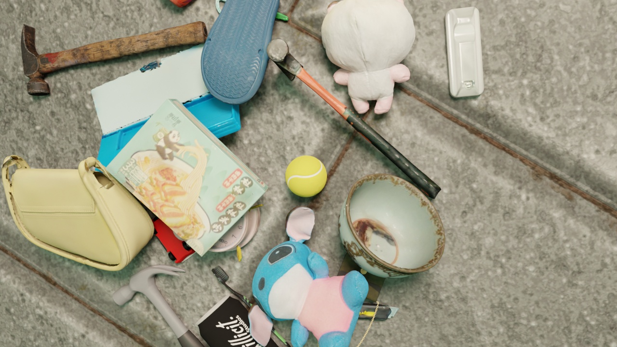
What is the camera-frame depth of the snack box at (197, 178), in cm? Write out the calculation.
Opposite edges: (140, 128), (237, 222)
True size parallel to the image plane ~ 20.0 cm
Size in pixels = sqrt((237 - 140)**2 + (222 - 128)**2) = 135 px
Focal length ~ 440 px
Depth = focal length * true size / size in pixels = 440 * 20.0 / 135 = 65.2 cm
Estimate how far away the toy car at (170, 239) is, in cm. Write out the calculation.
Opposite edges: (153, 220), (191, 255)
True size parallel to the image plane ~ 8.9 cm
Size in pixels = sqrt((191 - 153)**2 + (255 - 220)**2) = 52 px
Depth = focal length * true size / size in pixels = 440 * 8.9 / 52 = 75.3 cm
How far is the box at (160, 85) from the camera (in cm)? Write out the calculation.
Opposite edges: (98, 150), (240, 115)
True size parallel to the image plane ~ 24.1 cm
Size in pixels = sqrt((240 - 98)**2 + (150 - 115)**2) = 146 px
Depth = focal length * true size / size in pixels = 440 * 24.1 / 146 = 72.6 cm
